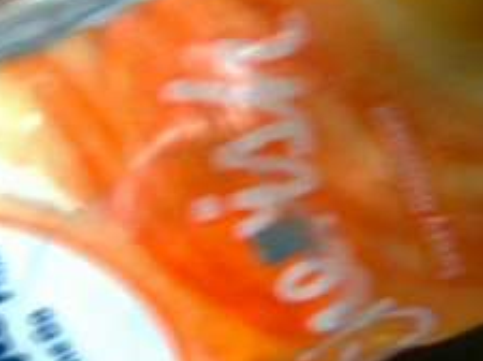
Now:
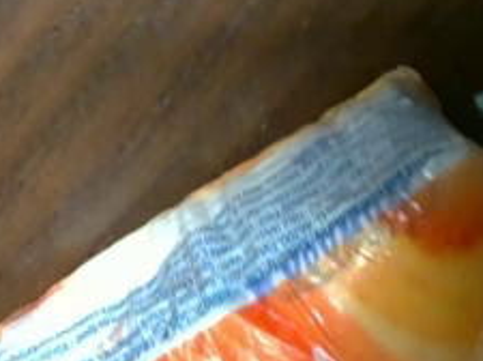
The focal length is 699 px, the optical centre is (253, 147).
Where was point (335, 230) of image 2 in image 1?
moved
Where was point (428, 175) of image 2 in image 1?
moved
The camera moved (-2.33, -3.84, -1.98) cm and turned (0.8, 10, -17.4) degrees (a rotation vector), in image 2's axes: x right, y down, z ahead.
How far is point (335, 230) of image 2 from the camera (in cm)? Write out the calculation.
Match in image 1: it moved, so can't triangulate
Depth by eye ~ 7.3 cm
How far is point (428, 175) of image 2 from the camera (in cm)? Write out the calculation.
Match in image 1: it moved, so can't triangulate
Depth by eye ~ 7.2 cm
